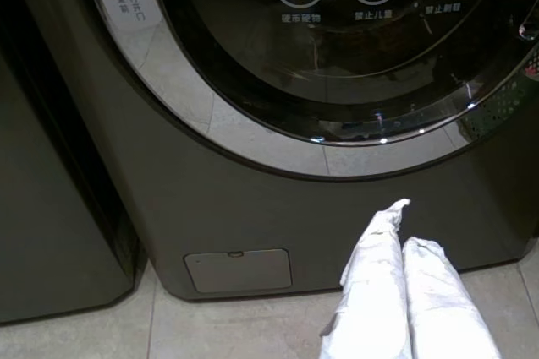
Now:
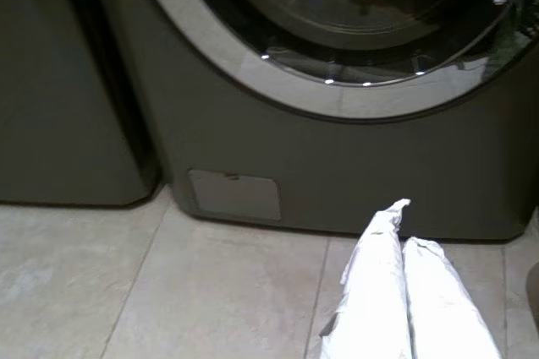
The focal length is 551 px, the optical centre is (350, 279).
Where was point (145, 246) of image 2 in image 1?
[145, 346]
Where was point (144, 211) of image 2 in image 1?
[130, 305]
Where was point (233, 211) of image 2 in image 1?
[236, 288]
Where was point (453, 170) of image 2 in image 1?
[473, 204]
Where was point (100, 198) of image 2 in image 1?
[79, 304]
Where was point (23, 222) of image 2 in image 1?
out of view
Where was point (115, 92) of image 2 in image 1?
[90, 191]
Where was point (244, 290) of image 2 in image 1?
out of view
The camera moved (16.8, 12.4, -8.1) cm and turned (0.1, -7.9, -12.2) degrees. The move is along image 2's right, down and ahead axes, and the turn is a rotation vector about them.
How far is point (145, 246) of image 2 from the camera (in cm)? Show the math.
Match in image 1: (145, 346)
Lens distortion: small
Corrected for the turn = (145, 346) rotated by (-0.1, 7.9, 12.2) degrees = (218, 309)
Disparity in x = 218 - 145 = 73 px
Pixels from centre = 218 - 350 = -132 px
Depth = (focal length * move right - pixels from centre * move ahead) / disparity = (551 * 16.8 - (-132) * (-8.1)) / 73 = (9256.8 - 1069.2) / 73 = 8187.6 / 73 = 112.2 cm
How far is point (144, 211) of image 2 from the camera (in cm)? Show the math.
Match in image 1: (130, 305)
Lens distortion: small
Corrected for the turn = (130, 305) rotated by (-0.1, 7.9, 12.2) degrees = (213, 268)
Disparity in x = 213 - 144 = 69 px
Pixels from centre = 213 - 350 = -137 px
Depth = (focal length * move right - pixels from centre * move ahead) / disparity = (551 * 16.8 - (-137) * (-8.1)) / 69 = (9256.8 - 1109.7) / 69 = 8147.1 / 69 = 118.1 cm
